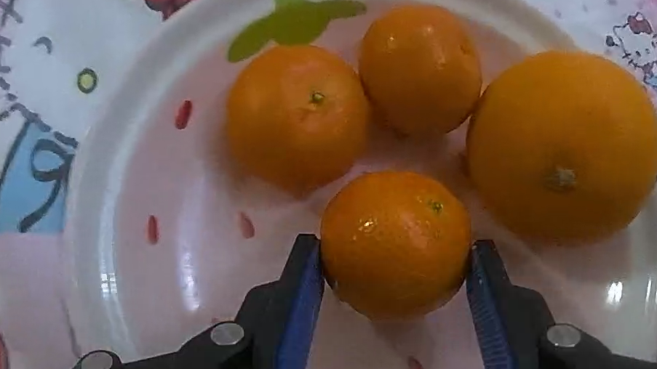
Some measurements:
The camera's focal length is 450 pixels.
### Quick check: width of the dimpled round mandarin?
0.039 metres

### What's the as-the-crow-flies distance from the dimpled round mandarin at pixel (394,242) to the glossy plate at pixel (128,179)?
0.082 metres

### I want to know how far the glossy plate is from the camera.
0.118 metres

